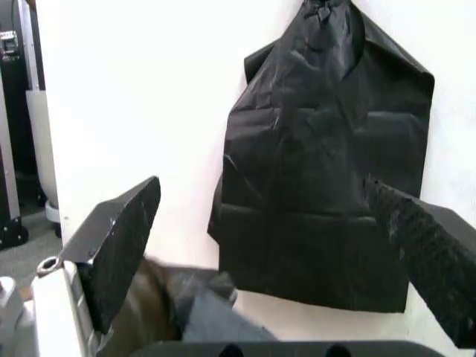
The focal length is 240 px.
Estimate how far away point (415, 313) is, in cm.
38.0
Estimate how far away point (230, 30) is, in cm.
43.6
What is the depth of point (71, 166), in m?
0.660
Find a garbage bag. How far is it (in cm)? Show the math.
Location: (331, 111)
Endpoints: (225, 138), (423, 164)
Apparent span = √((423 - 225)² + (164 - 138)²) = 200 px
Real span ≈ 29.5 cm
Depth = focal length · real span / apparent span = 240 · 29.5 / 200 = 35.4 cm
